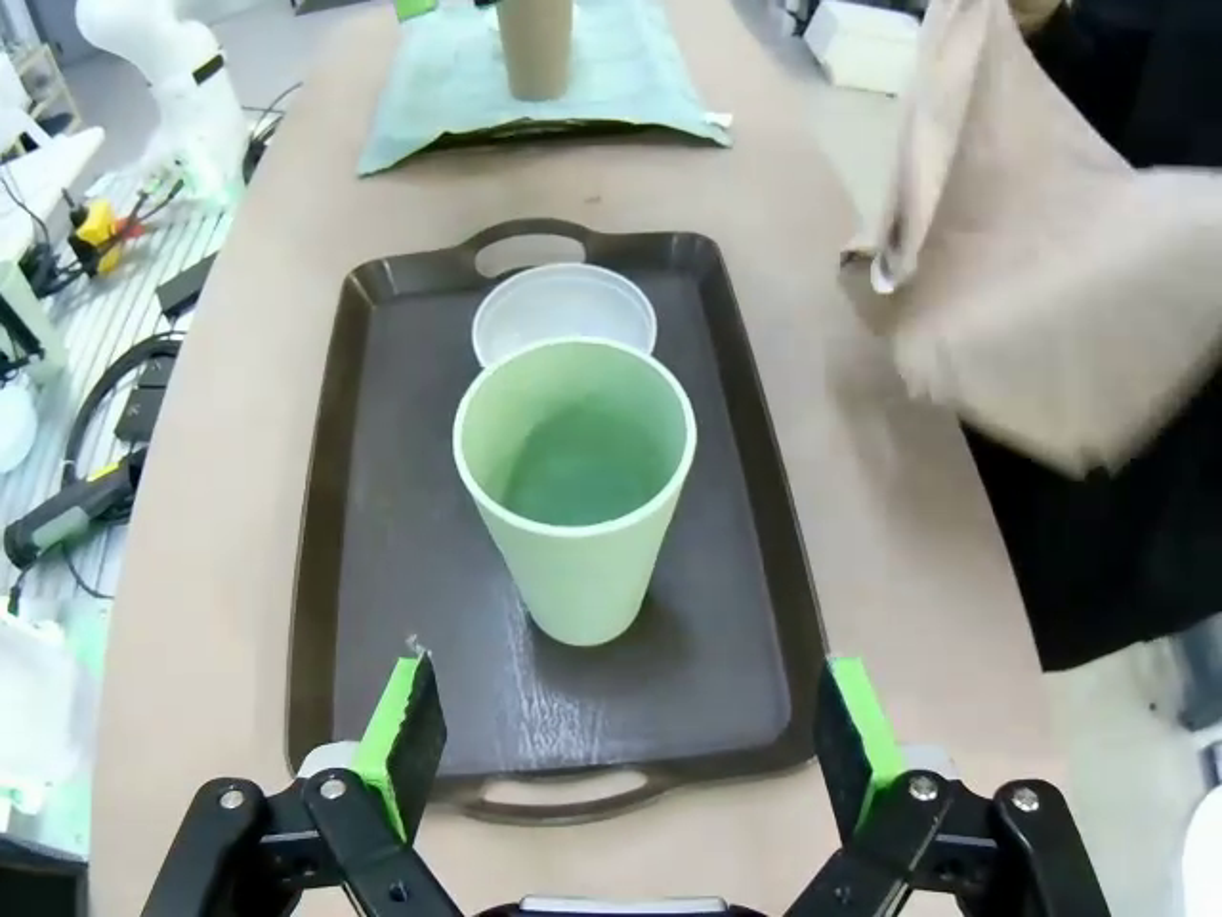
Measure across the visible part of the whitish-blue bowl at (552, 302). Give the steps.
Actual size ≈ 11.0 cm
Edges: (474, 319), (649, 304)
Size in pixels = √((649 - 474)² + (319 - 304)²) = 176 px
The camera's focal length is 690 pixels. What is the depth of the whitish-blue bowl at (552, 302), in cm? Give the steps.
Distance = focal length × actual size / size in pixels = 690 × 11.0 / 176 = 43.1 cm
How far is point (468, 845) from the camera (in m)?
0.310
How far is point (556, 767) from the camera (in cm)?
33.5
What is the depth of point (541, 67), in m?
0.617
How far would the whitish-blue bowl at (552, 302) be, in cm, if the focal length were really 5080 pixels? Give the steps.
Distance = focal length × actual size / size in pixels = 5080 × 11.0 / 176 = 317.5 cm
